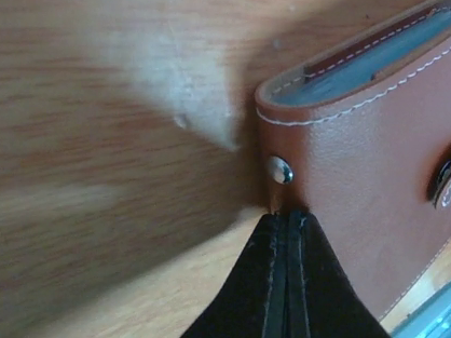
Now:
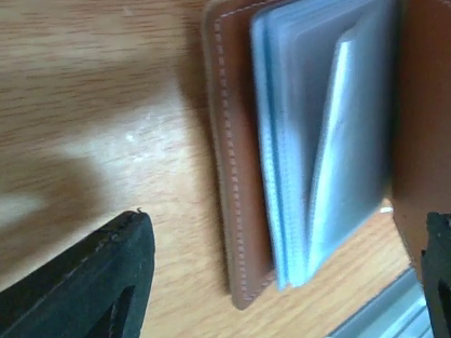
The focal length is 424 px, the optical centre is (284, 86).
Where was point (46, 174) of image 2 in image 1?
[63, 304]
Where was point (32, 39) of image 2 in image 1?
[67, 166]
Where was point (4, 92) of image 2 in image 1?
[25, 228]
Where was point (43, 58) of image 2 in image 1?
[77, 185]
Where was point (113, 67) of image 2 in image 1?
[156, 183]
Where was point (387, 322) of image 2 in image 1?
out of view
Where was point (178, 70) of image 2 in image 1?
[226, 175]
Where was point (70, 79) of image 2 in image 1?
[105, 202]
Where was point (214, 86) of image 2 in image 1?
moved
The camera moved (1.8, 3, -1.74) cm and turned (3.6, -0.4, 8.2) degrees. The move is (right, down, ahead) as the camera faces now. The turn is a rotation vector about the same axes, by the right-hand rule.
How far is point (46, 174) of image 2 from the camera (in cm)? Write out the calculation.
In image 1: (63, 304)
Lens distortion: small
With the camera's turn undone = (63, 304) rotated by (-3.6, 0.4, -8.2) degrees = (95, 369)
Parallax in y = 369 - 174 = 195 px
Pixels from centre = 369 - 86 = 283 px
Depth = (focal length * move down - pixels from centre * move ahead) / parallax = (424 * 3 - 283 * (-1.74)) / 195 = (1272 - (-492.42)) / 195 = 1764.42 / 195 = 9.0 cm
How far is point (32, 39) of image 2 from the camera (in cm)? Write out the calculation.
In image 1: (67, 166)
Lens distortion: small
With the camera's turn undone = (67, 166) rotated by (-3.6, 0.4, -8.2) degrees = (83, 224)
Parallax in y = 224 - 39 = 185 px
Pixels from centre = 224 - 86 = 138 px
Depth = (focal length * move down - pixels from centre * move ahead) / parallax = (424 * 3 - 138 * (-1.74)) / 185 = (1272 - (-240.12)) / 185 = 1512.12 / 185 = 8.2 cm
